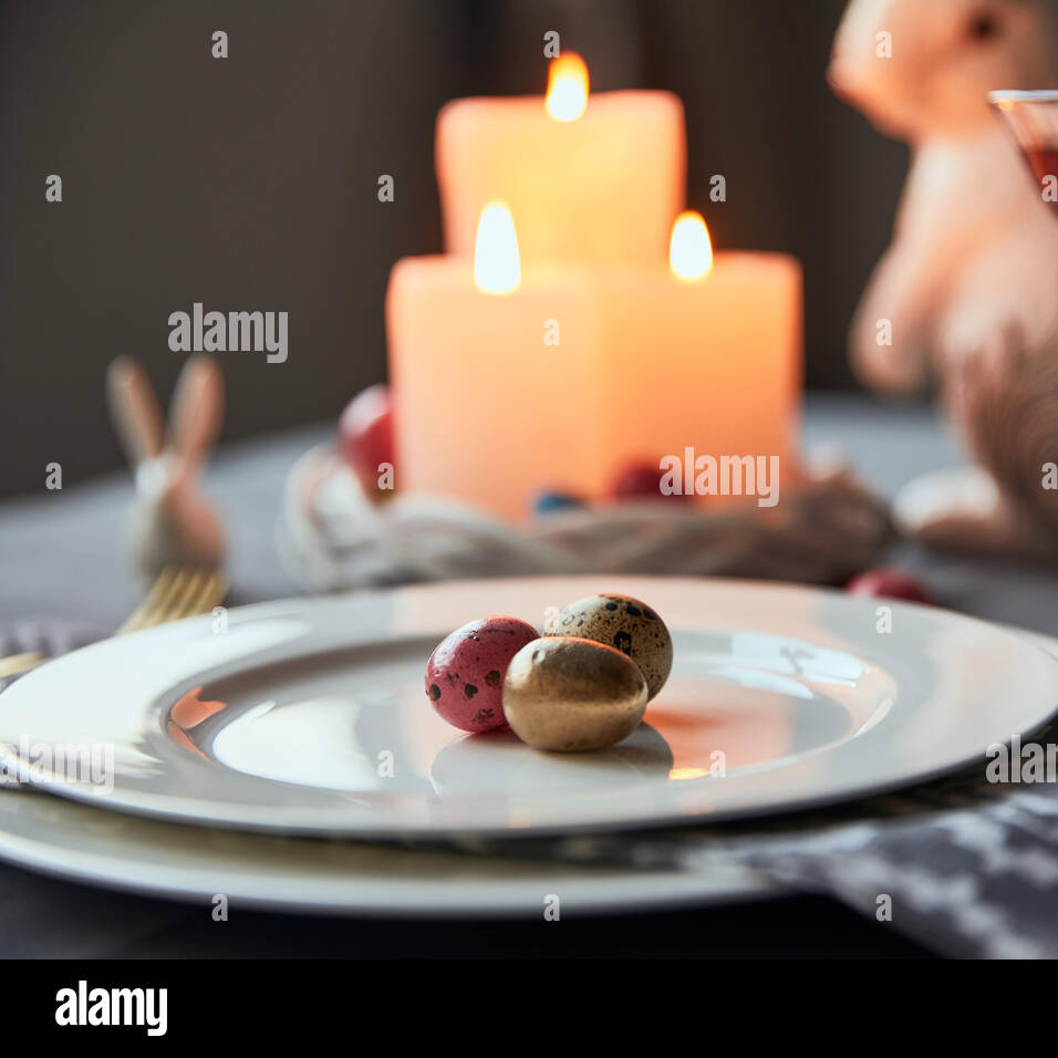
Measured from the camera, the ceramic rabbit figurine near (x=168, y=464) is seventy-seven centimetres away.
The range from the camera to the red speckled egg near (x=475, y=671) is fifty-one centimetres.
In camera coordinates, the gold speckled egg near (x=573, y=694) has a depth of forty-nine centimetres.
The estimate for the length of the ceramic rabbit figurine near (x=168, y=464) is seven centimetres.
